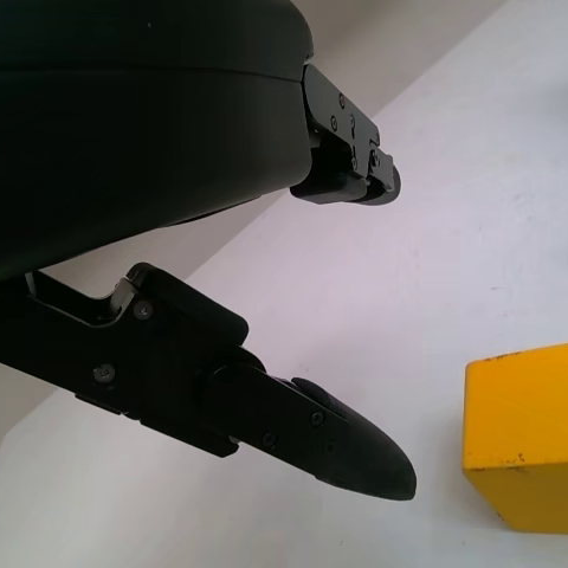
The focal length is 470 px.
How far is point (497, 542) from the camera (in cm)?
19.1
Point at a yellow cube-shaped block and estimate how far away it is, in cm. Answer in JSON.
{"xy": [548, 446], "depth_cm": 15.1}
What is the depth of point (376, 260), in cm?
36.2
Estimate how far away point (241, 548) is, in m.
0.27
